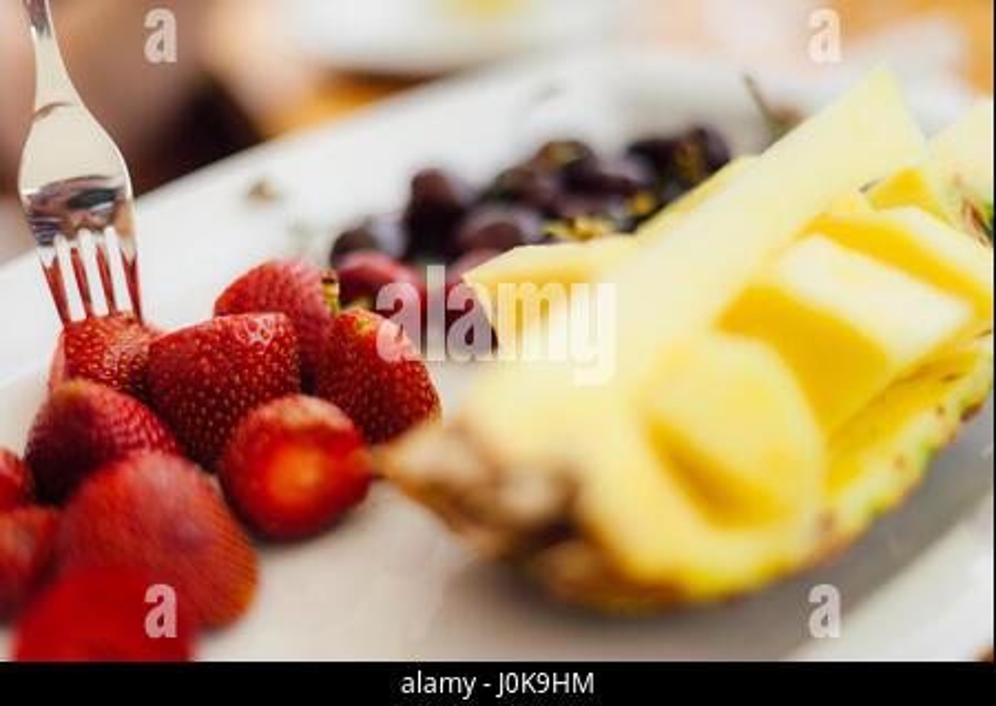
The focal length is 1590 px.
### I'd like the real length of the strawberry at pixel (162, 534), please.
Judging from the image, the strawberry at pixel (162, 534) is about 0.041 m long.

